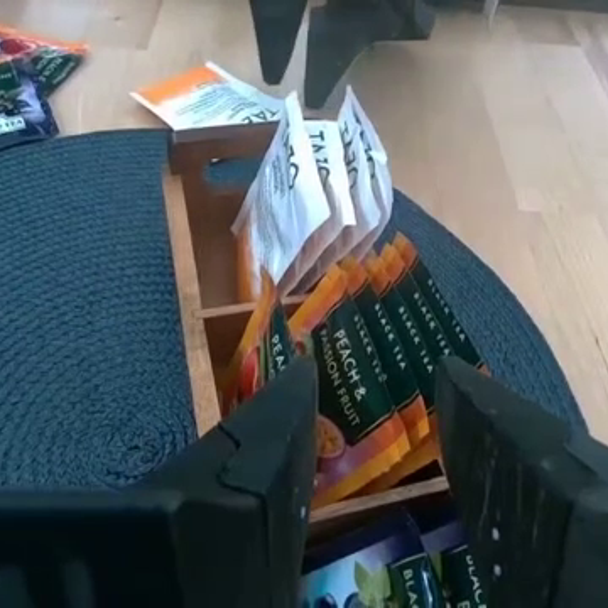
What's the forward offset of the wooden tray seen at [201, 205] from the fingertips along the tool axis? 0.15 metres
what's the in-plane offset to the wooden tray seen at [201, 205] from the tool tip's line Left: 0.07 metres, up: 0.01 metres
